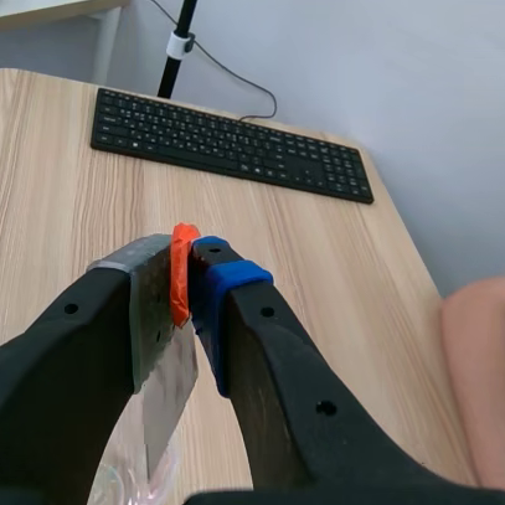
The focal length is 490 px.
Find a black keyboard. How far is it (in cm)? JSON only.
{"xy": [137, 127], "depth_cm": 64.0}
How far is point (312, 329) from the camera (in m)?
0.533
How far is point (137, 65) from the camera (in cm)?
99.0
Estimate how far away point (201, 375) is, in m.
0.452
